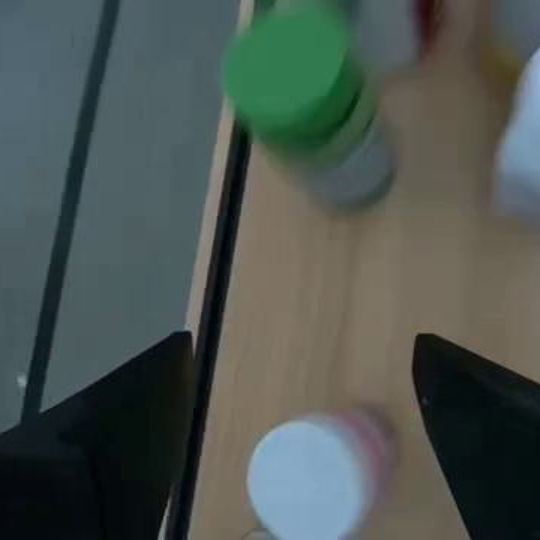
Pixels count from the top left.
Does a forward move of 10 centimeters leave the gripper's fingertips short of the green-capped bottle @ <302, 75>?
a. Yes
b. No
b
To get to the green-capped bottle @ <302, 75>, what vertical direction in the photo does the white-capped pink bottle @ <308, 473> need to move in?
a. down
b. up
b
